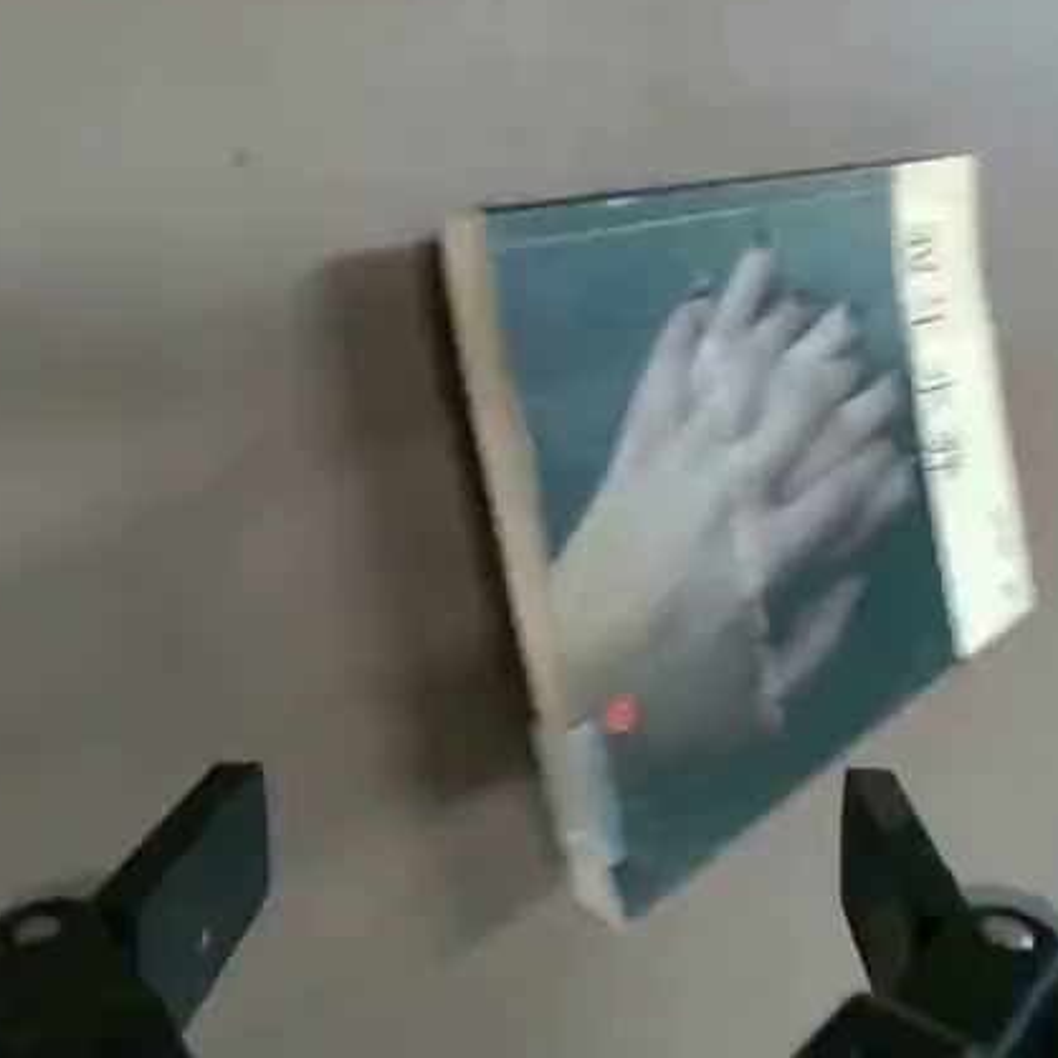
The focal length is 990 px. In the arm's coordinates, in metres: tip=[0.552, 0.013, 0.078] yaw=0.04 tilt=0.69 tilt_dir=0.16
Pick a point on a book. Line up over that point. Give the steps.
Book: at (735, 380)
Where the gripper would land: (351, 677)
Error right in the image ≈ 0.094 m
Error up in the image ≈ 0.066 m
Image right, in the arm's axes = (cos(yaw), sin(yaw)) = (cos(0.04), sin(0.04)) = (0.999, 0.040)
Image up, in the arm's axes = (-sin(yaw), cos(yaw)) = (-0.040, 0.999)
Move = error right * image right + error up * image up = 0.094 * (0.999, 0.040) + 0.066 * (-0.040, 0.999) = (0.091, 0.070) m
Target = tip + move = (0.552, 0.013) + (0.091, 0.070) = (0.643, 0.083) m
Length of the move = sqrt(0.091^2 + 0.070^2) = 0.115 m
Lined up before the move (within 0.02 m)? 0.115 >= 0.02, so no
